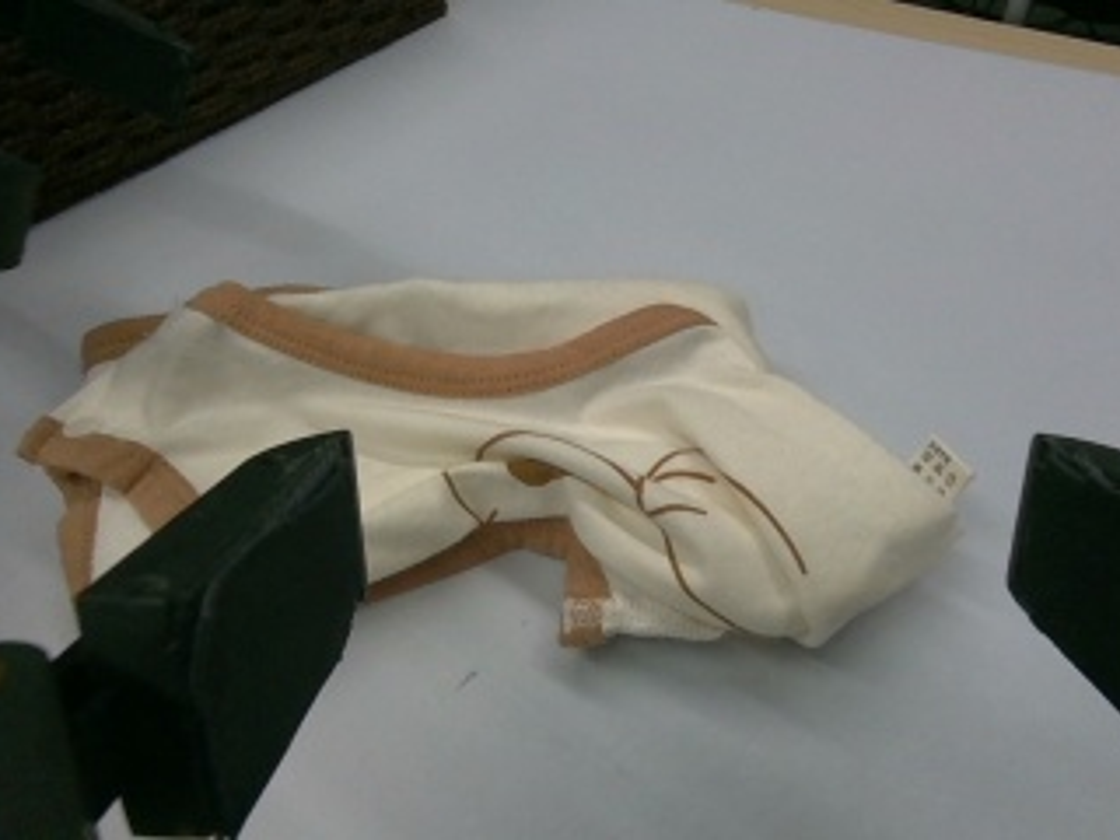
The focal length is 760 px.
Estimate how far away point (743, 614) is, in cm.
16.3
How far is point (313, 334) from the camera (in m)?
0.20
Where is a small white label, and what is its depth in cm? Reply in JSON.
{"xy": [943, 463], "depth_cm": 19.7}
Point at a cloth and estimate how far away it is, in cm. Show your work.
Position in the image: (575, 421)
Edge pixels: (36, 463), (901, 463)
Size in pixels = 901 − 36 = 865 px
True size ≈ 20.6 cm
Depth = focal length × true size ÷ size in pixels = 760 × 20.6 ÷ 865 = 18.1 cm
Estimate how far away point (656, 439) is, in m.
0.18
